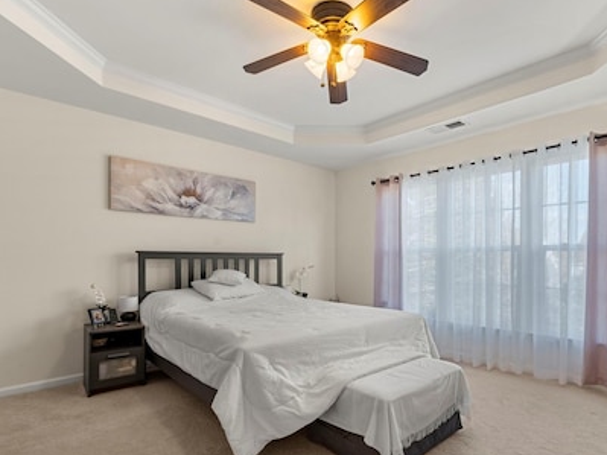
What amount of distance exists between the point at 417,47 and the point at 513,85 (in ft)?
3.33

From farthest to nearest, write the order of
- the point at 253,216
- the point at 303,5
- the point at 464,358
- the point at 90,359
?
the point at 253,216
the point at 464,358
the point at 90,359
the point at 303,5

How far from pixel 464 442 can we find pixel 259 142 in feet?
12.2

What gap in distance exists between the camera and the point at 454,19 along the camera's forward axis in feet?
7.94

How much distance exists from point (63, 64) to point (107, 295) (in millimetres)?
1999

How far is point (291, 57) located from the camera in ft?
8.00

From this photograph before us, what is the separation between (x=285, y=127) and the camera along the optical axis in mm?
4514

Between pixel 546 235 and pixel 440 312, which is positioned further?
pixel 440 312

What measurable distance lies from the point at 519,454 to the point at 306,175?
168 inches

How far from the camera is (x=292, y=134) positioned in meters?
4.59

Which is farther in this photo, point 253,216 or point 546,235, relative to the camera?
point 253,216

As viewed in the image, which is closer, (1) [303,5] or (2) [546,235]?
(1) [303,5]

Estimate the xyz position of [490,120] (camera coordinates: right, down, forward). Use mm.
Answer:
(1916, -1058, 3529)

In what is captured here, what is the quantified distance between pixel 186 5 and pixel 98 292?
8.38 ft

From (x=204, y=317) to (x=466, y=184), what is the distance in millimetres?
3049

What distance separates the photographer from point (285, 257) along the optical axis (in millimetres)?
5092

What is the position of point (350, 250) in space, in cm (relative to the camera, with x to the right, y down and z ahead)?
(76, 37, 537)

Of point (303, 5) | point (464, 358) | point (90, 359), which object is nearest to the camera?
point (303, 5)

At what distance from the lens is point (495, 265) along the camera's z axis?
3559 millimetres

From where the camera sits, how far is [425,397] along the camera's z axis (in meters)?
1.90

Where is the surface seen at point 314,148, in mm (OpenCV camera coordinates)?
(188, -953, 4644)

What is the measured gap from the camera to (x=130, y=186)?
3.93 meters

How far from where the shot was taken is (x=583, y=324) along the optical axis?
288 cm
